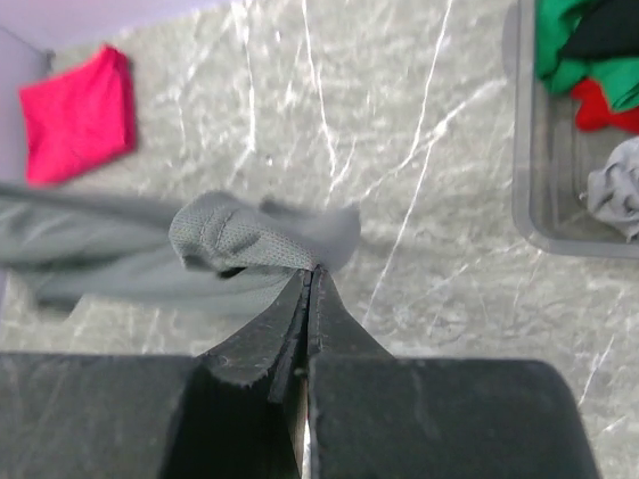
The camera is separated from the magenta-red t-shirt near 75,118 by 74.5 cm.
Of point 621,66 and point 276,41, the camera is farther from point 276,41.
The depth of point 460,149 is 51.6 cm.
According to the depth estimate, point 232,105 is 66.2 cm from the camera.
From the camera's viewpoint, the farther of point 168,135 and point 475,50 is point 168,135.
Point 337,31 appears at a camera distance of 61.4 cm.
